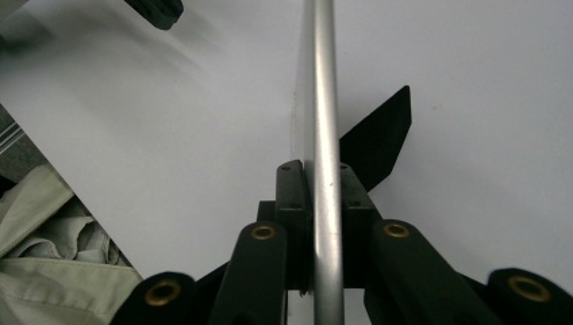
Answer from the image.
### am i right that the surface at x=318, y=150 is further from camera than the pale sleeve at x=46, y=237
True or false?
False.

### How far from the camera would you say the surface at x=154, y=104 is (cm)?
28.0 cm.

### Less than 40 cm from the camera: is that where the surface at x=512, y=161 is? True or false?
True.

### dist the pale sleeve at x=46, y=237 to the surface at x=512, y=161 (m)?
0.425 m.

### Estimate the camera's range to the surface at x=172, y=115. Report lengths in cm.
27.3 cm.

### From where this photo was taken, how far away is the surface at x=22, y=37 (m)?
0.339 m.

